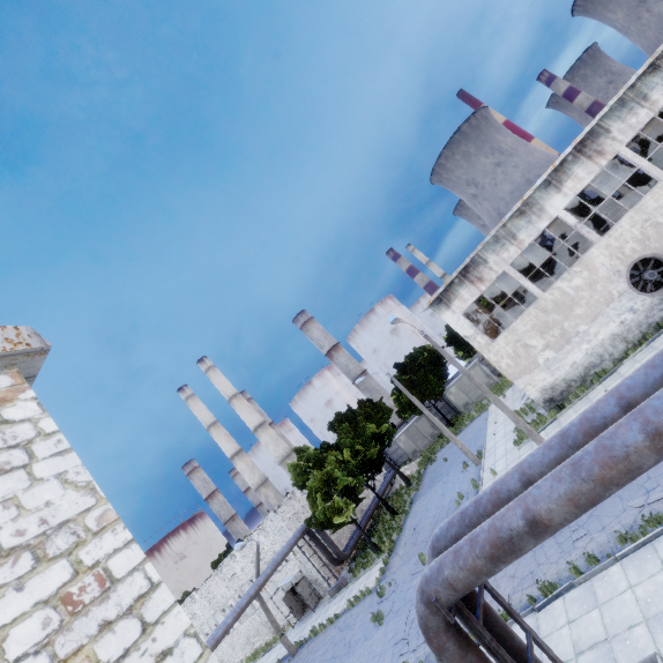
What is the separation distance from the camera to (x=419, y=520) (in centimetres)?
2731

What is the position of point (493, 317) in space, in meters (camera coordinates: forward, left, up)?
(39.46, -17.59, 1.64)

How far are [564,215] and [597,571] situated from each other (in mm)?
17525

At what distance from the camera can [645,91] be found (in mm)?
18257

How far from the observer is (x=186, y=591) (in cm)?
7792

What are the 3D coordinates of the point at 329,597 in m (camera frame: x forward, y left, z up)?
(30.64, 0.07, -21.30)

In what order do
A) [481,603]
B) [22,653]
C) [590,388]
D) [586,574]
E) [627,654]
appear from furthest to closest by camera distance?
[590,388]
[586,574]
[627,654]
[481,603]
[22,653]

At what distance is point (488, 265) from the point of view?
22.4m

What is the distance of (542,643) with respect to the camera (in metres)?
6.39

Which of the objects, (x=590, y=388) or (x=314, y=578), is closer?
(x=590, y=388)

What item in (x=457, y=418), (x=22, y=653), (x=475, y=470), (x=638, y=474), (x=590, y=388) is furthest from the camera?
(x=457, y=418)

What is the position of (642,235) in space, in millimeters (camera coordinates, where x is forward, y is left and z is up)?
(19093, -16612, 5169)

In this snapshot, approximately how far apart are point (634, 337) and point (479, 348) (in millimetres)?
7966

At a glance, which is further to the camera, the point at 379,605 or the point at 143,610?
the point at 379,605

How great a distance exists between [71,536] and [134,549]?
60cm

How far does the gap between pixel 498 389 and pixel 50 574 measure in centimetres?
3867

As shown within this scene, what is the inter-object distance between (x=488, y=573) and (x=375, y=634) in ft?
59.5

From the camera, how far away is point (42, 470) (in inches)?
154

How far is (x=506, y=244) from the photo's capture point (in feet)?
71.7

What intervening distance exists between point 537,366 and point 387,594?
1589cm

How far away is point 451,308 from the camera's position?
23700 mm

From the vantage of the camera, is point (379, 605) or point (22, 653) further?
point (379, 605)

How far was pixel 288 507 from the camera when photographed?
3447 centimetres
